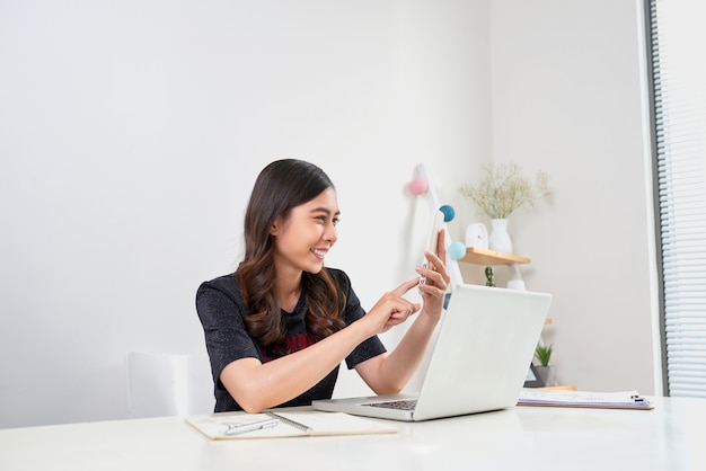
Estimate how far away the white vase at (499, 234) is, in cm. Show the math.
Endpoints: (501, 218), (501, 252)
True size ~ 15.7 cm
Size in the image = 252 - 218 = 34 px
Focal length ~ 700 px
Distance from the camera = focal length * true size / size in the image = 700 * 15.7 / 34 = 323.2 cm
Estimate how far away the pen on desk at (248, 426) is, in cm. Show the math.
Endpoints: (223, 432), (278, 421)
True size ~ 7.5 cm
Size in the image = sqrt((278 - 223)**2 + (432 - 421)**2) = 56 px
Distance from the camera = focal length * true size / size in the image = 700 * 7.5 / 56 = 93.8 cm
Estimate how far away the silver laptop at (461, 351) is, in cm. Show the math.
Endpoints: (313, 407), (551, 297)
True size ~ 41.9 cm
Size in the image = sqrt((551 - 313)**2 + (407 - 297)**2) = 262 px
Distance from the camera = focal length * true size / size in the image = 700 * 41.9 / 262 = 111.9 cm
